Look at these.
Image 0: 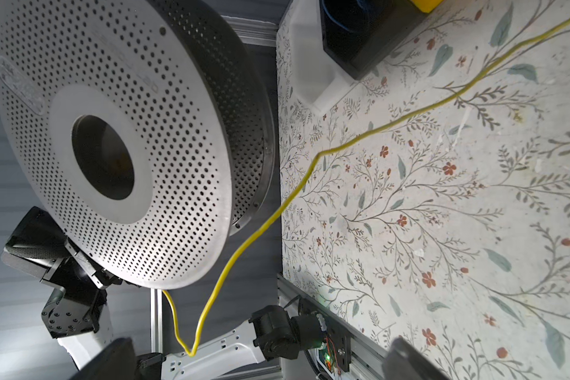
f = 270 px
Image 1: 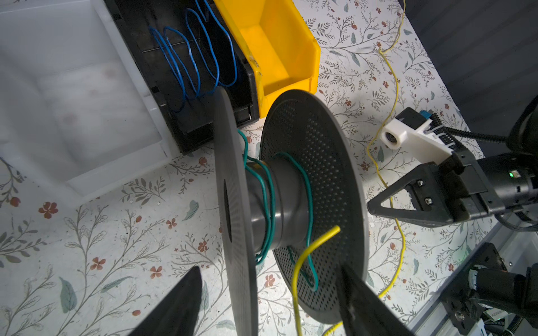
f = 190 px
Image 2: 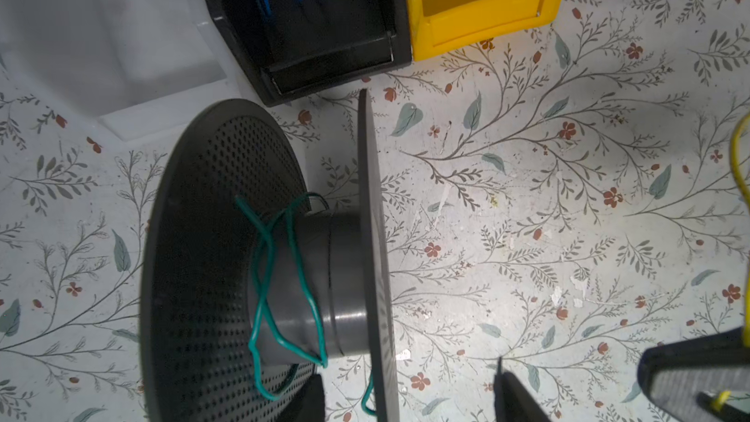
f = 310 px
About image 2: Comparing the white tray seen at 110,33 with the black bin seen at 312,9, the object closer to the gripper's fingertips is the black bin.
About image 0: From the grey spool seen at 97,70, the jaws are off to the right as seen in the photo.
